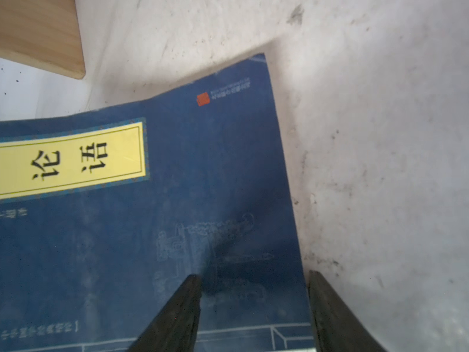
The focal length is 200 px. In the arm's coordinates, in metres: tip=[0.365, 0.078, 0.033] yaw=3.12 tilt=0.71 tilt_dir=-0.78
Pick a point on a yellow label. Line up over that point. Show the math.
Yellow label: pixel (35, 166)
Spot straight below the gripper: (249, 284)
Gap right in the image ≈ -0.113 m
Gap up in the image ≈ 0.053 m
Image right, in the arm's axes = (cos(yaw), sin(yaw)) = (cos(3.12), sin(3.12)) = (-1.000, 0.022)
Image up, in the arm's axes = (-sin(yaw), cos(yaw)) = (-0.022, -1.000)
Move = gap right · image right + gap up · image up = -0.113 · (-1.000, 0.022) + 0.053 · (-0.022, -1.000) = (0.112, -0.055) m
Target = tip + move = (0.365, 0.078) + (0.112, -0.055) = (0.477, 0.023) m
Length of the move = √(0.112² + (-0.055)²) = 0.125 m
Already lined up (within 0.02 m)? 0.125 ≥ 0.02, so no
